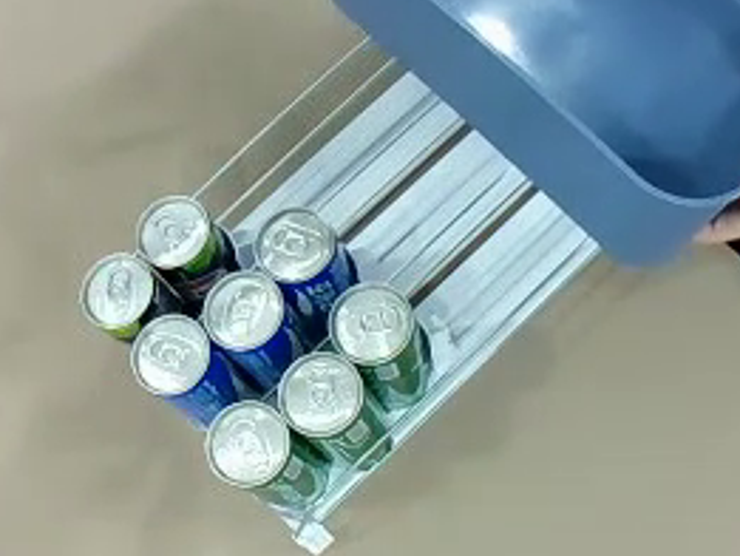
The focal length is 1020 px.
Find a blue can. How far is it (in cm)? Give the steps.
Location: (177, 364)
Opposite edges: (157, 392), (215, 346)
Size in pixels = sqrt((215 - 157)^2 + (392 - 346)^2) = 74 px
Actual size ≈ 4.6 cm
Depth = focal length * actual size / size in pixels = 1020 * 4.6 / 74 = 63.4 cm
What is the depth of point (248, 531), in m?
0.727
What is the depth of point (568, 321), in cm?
74.4
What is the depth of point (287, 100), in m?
0.824
